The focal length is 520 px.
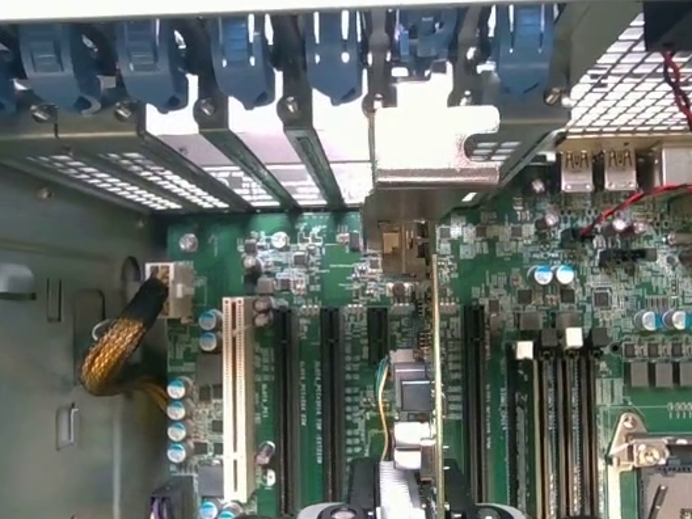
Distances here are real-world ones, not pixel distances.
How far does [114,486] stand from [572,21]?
0.215m

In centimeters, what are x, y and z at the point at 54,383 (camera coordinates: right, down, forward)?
(-9.4, 4.0, 16.7)

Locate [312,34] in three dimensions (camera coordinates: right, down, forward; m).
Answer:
(-0.007, -0.047, 0.110)

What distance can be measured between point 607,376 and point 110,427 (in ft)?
0.674

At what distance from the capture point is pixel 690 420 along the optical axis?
0.697 ft

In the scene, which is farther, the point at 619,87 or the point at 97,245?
the point at 97,245

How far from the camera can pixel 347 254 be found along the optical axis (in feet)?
0.754

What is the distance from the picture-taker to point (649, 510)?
20.9cm

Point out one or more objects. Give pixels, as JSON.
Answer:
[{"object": "gpu", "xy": [409, 393]}]

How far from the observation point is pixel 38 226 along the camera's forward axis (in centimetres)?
16.3

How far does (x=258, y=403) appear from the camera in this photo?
227 millimetres

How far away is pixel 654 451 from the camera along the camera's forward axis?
20.7 cm

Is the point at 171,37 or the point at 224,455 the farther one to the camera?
the point at 224,455

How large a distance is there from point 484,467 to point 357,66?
17.6 centimetres

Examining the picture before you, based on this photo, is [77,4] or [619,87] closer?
[77,4]

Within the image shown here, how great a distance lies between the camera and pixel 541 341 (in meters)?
0.203

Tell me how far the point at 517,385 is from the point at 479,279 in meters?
0.048

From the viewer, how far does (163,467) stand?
228 mm
